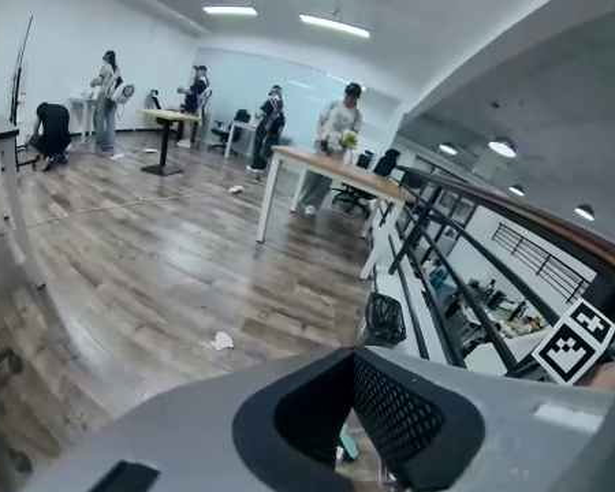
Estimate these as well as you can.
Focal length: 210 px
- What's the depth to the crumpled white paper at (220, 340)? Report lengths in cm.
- 91.6 cm or so.
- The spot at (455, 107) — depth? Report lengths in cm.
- 361.6 cm.
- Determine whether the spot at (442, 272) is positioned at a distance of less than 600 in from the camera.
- yes
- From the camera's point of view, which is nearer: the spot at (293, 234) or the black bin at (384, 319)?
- the black bin at (384, 319)
